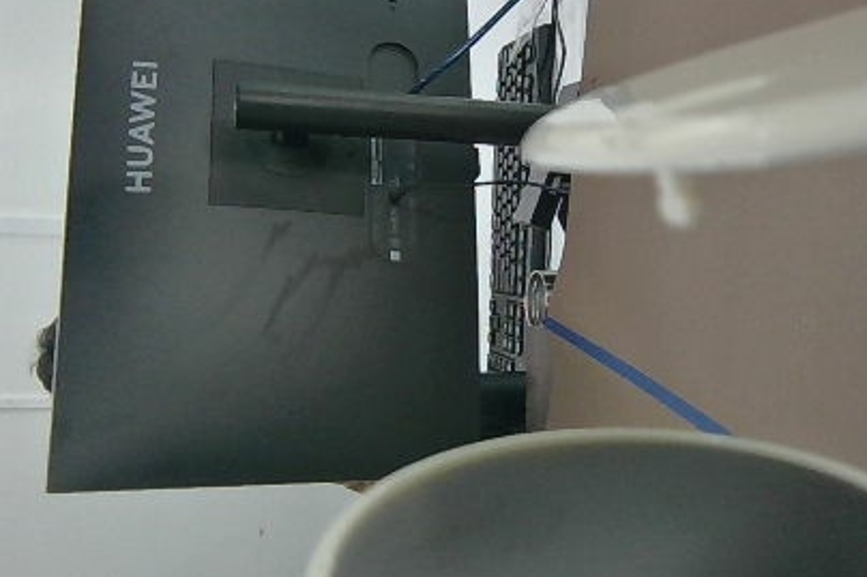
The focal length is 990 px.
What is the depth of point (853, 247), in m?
0.43
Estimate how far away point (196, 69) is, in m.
0.79
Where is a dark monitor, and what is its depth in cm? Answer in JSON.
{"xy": [271, 305], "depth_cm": 76.4}
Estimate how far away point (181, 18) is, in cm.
79.3
